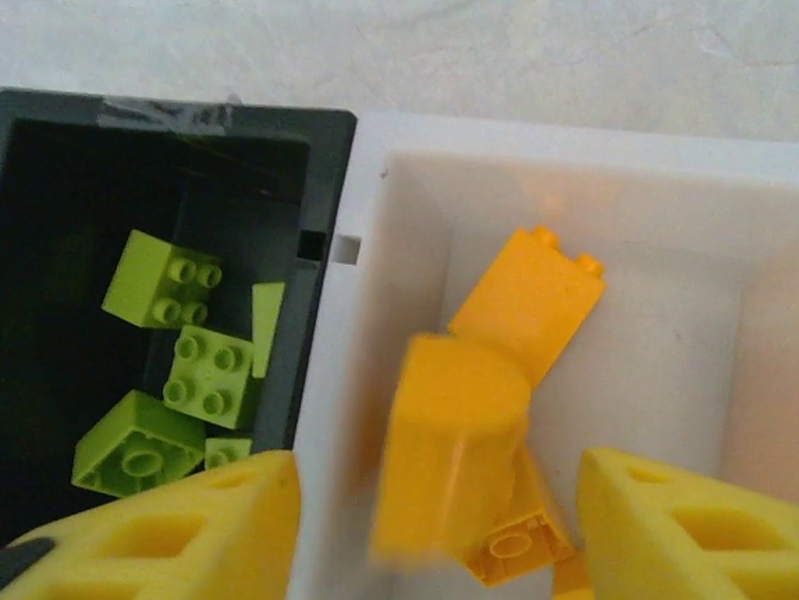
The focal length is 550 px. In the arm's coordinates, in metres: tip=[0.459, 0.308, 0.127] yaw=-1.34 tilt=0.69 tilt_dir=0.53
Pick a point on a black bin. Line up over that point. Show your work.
Black bin: at (170, 120)
Spot straight below the gripper: (462, 459)
Offset right in the picture ≈ -0.078 m
Offset up in the picture ≈ 0.087 m
Picture right, in the arm's axes = (cos(yaw), sin(yaw)) = (cos(-1.34), sin(-1.34)) = (0.229, -0.973)
Picture up, in the arm's axes = (-sin(yaw), cos(yaw)) = (0.973, 0.229)
Move = offset right × picture right + offset up × picture up = -0.078 × (0.229, -0.973) + 0.087 × (0.973, 0.229) = (0.067, 0.096) m
New position = tip + move = (0.459, 0.308) + (0.067, 0.096) = (0.526, 0.404) m
Distance to move = √(0.067² + 0.096²) = 0.117 m
Lined up before moving (within 0.02 m)? 0.117 ≥ 0.02, so no
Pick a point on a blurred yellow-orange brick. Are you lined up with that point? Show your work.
Blurred yellow-orange brick: at (448, 451)
Spot straight below the gripper: (462, 459)
Offset right in the picture ≈ -0.003 m
Offset up in the picture ≈ 0.002 m
Picture right, in the arm's axes = (cos(yaw), sin(yaw)) = (cos(-1.34), sin(-1.34)) = (0.229, -0.973)
Picture up, in the arm's axes = (-sin(yaw), cos(yaw)) = (0.973, 0.229)
Move = offset right × picture right + offset up × picture up = -0.003 × (0.229, -0.973) + 0.002 × (0.973, 0.229) = (0.001, 0.003) m
New position = tip + move = (0.459, 0.308) + (0.001, 0.003) = (0.460, 0.311) m
Distance to move = √(0.001² + 0.003²) = 0.003 m
Lined up (within 0.02 m)? 0.003 < 0.02, so yes
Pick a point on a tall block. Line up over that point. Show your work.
Tall block: at (525, 305)
Spot straight below the gripper: (462, 459)
Offset right in the picture ≈ 0.011 m
Offset up in the picture ≈ 0.038 m
Picture right, in the arm's axes = (cos(yaw), sin(yaw)) = (cos(-1.34), sin(-1.34)) = (0.229, -0.973)
Picture up, in the arm's axes = (-sin(yaw), cos(yaw)) = (0.973, 0.229)
Move = offset right × picture right + offset up × picture up = 0.011 × (0.229, -0.973) + 0.038 × (0.973, 0.229) = (0.039, -0.002) m
New position = tip + move = (0.459, 0.308) + (0.039, -0.002) = (0.498, 0.306) m
Distance to move = √(0.039² + (-0.002)²) = 0.039 m
Lined up before moving (within 0.02 m)? 0.039 ≥ 0.02, so no
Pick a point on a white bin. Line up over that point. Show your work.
White bin: at (574, 159)
Spot straight below the gripper: (462, 459)
Offset right in the picture ≈ 0.026 m
Offset up in the picture ≈ 0.064 m
Picture right, in the arm's axes = (cos(yaw), sin(yaw)) = (cos(-1.34), sin(-1.34)) = (0.229, -0.973)
Picture up, in the arm's axes = (-sin(yaw), cos(yaw)) = (0.973, 0.229)
Move = offset right × picture right + offset up × picture up = 0.026 × (0.229, -0.973) + 0.064 × (0.973, 0.229) = (0.068, -0.011) m
New position = tip + move = (0.459, 0.308) + (0.068, -0.011) = (0.527, 0.297) m
Distance to move = √(0.068² + (-0.011)²) = 0.069 m
Lined up before moving (within 0.02 m)? 0.069 ≥ 0.02, so no
